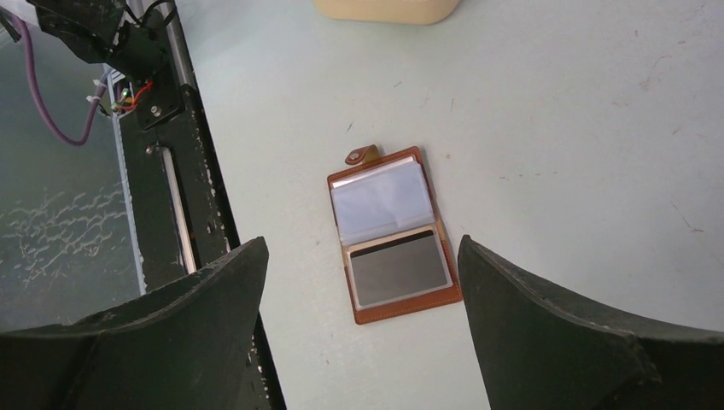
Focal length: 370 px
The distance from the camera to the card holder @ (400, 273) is 35 cm.
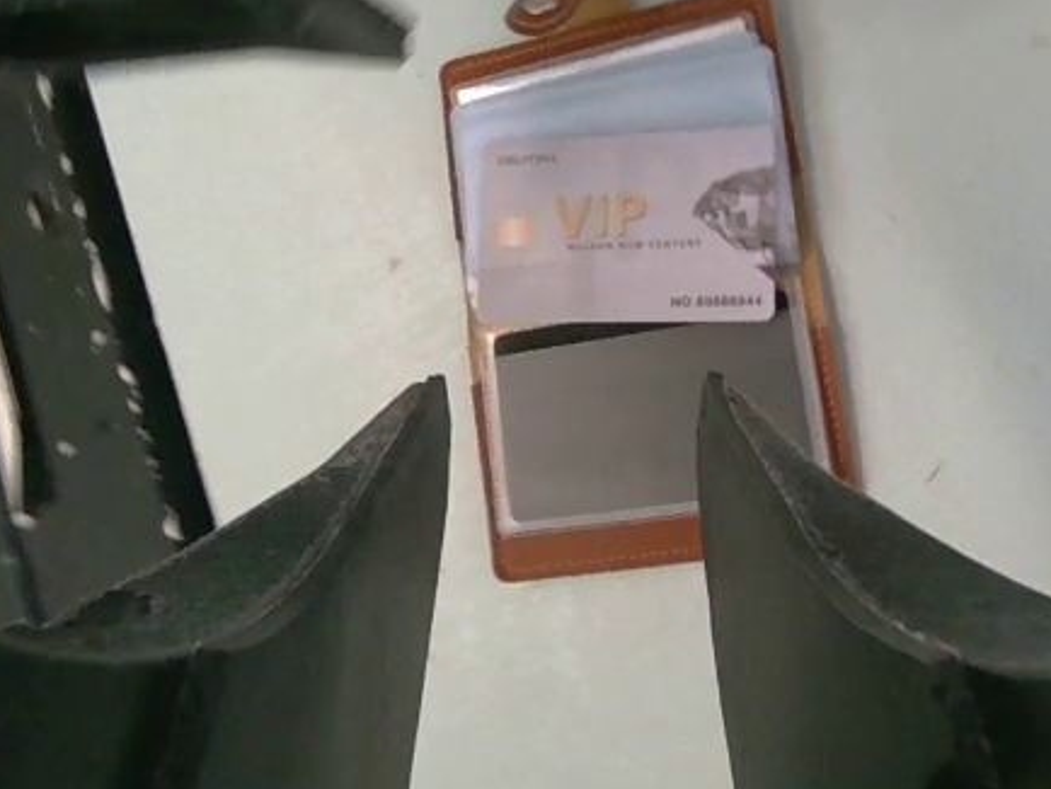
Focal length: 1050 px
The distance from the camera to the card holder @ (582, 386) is 29 cm.
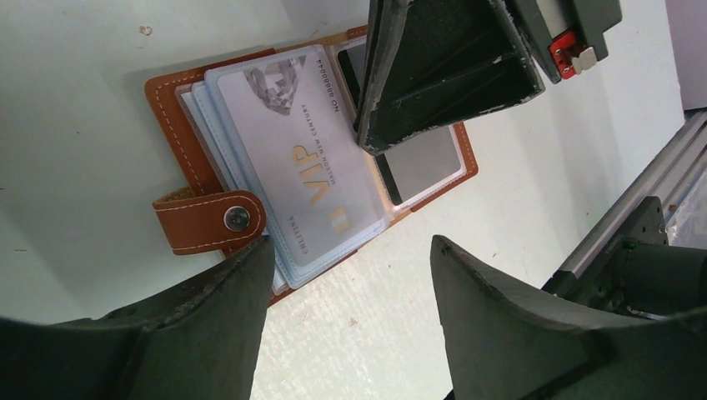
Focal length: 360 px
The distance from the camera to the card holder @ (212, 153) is 14 cm.
